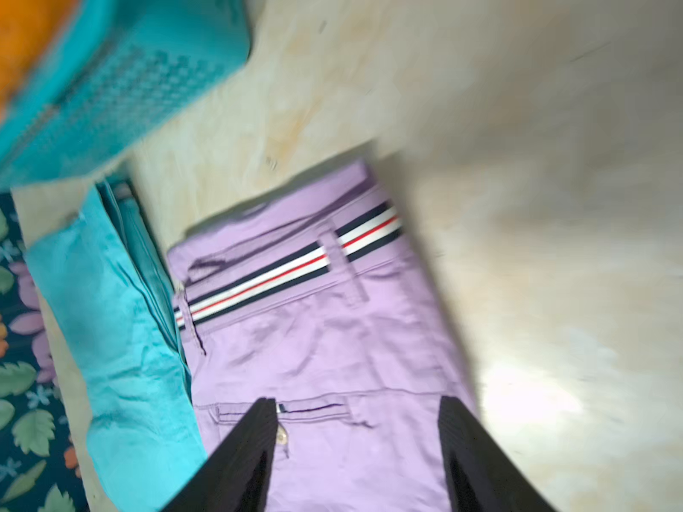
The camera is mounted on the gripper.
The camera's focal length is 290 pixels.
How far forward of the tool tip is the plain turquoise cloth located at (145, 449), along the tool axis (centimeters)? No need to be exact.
12
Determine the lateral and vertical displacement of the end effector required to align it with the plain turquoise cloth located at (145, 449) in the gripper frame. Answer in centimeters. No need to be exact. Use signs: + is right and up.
[-21, -22]
